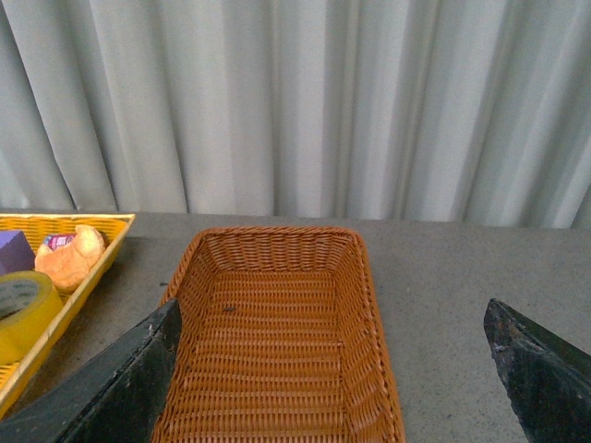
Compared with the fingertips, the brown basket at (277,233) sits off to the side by thirty-six millimetres to the left.
